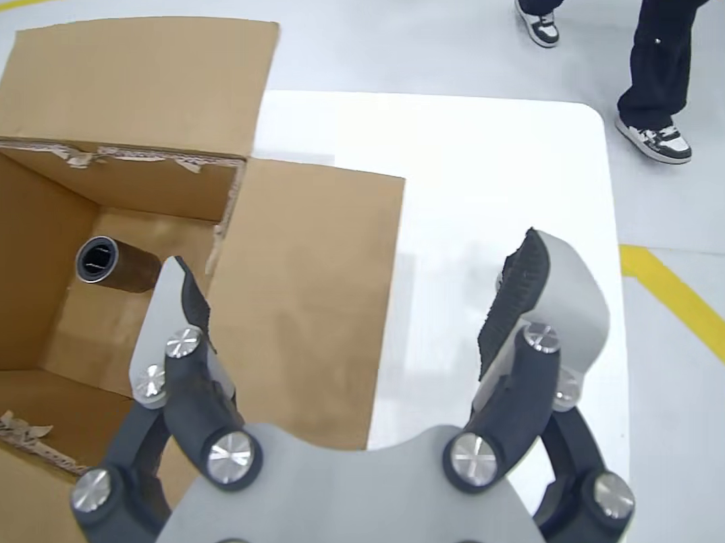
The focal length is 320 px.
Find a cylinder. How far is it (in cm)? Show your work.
Location: (115, 266)
Edges: (110, 287), (125, 243)
Size in the image = √((125 − 110)² + (287 − 243)²) = 46 px
Physical size ≈ 4.8 cm
Depth = focal length × physical size ÷ size in the image = 320 × 4.8 ÷ 46 = 33.4 cm
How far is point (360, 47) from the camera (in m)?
1.405
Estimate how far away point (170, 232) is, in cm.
40.6
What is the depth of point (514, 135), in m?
0.405
